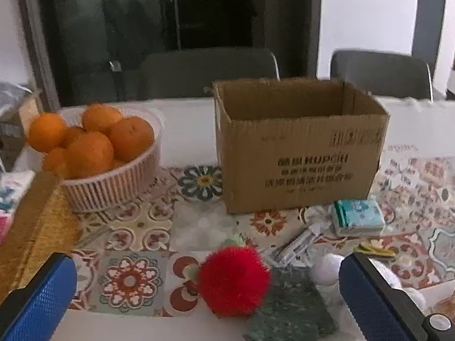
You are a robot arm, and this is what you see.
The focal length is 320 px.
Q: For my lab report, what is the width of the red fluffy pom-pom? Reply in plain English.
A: The red fluffy pom-pom: about 76 mm.
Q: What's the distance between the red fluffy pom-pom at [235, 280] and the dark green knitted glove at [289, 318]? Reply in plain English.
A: Close to 71 mm.
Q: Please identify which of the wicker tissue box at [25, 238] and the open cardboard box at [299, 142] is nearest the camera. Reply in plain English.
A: the wicker tissue box
